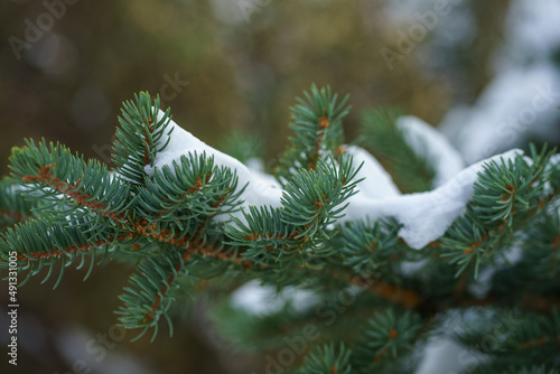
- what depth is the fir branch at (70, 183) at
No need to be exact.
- 36 cm
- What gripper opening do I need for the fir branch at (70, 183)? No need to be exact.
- 4 cm
